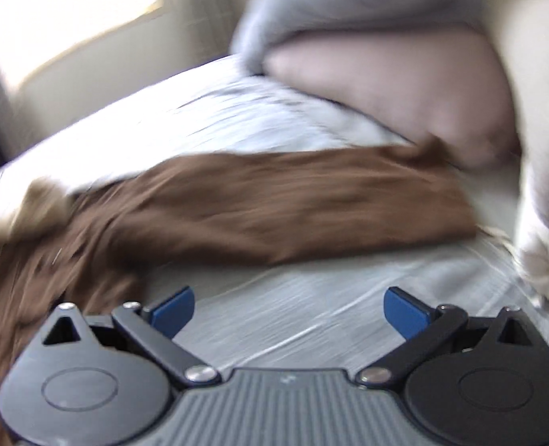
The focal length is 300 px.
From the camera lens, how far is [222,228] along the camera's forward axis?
27.2 centimetres

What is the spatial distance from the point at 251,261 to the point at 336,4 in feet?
1.29

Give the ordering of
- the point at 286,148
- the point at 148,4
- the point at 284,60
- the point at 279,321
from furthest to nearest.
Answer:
the point at 148,4, the point at 284,60, the point at 286,148, the point at 279,321

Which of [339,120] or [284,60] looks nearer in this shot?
[339,120]

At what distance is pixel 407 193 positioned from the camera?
26.4cm

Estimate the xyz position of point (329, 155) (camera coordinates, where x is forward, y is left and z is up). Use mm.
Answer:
(346, -65, 81)

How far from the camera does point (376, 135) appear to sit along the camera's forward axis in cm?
38.0

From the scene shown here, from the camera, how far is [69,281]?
0.815 feet

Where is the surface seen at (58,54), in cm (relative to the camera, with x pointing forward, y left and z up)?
(159.4, 173.2, 132.2)

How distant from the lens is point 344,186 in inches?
11.53

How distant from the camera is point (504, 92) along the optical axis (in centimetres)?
23.6

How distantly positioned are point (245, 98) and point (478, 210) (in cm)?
55.8

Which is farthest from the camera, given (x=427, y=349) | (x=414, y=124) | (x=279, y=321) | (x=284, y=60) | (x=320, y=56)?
(x=284, y=60)

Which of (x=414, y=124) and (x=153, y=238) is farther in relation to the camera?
(x=414, y=124)

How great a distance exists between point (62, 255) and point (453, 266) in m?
0.44

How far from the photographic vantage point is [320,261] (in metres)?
0.24

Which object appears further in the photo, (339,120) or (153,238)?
(339,120)

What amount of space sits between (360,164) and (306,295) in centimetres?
17.4

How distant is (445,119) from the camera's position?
0.29 m

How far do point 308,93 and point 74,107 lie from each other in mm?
2255

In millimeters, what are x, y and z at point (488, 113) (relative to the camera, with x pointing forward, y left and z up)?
(255, -241, 124)

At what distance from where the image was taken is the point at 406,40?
1.040ft

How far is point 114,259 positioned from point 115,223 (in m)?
0.04
